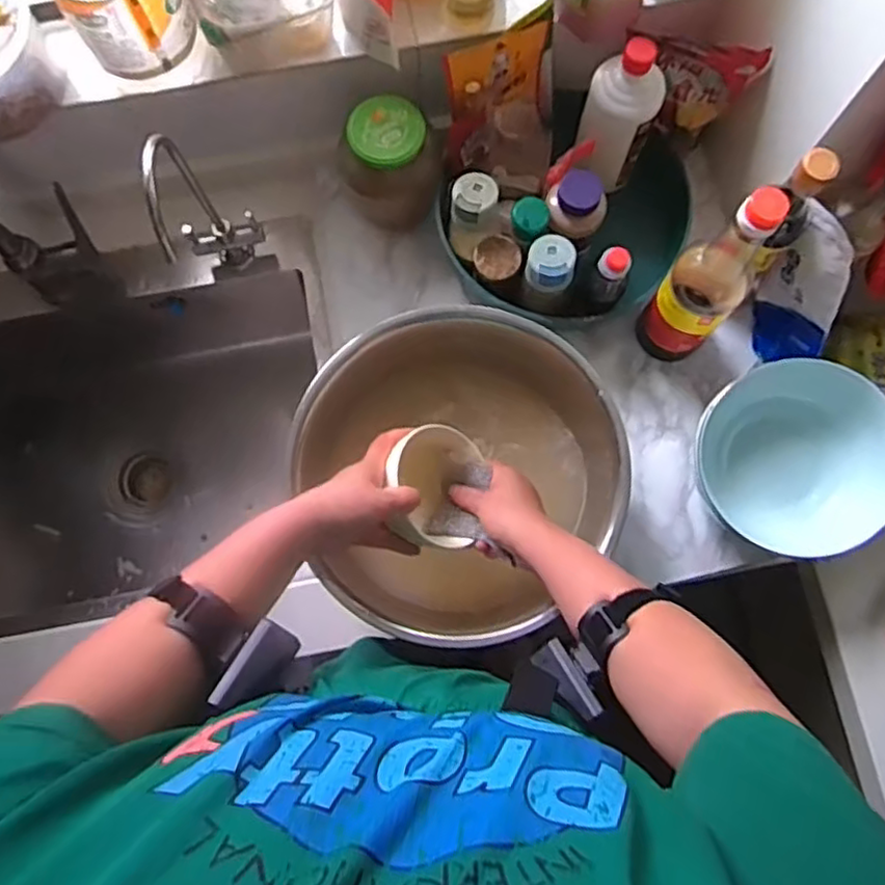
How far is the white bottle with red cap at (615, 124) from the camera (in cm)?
75.0
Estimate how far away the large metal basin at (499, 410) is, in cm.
73.4
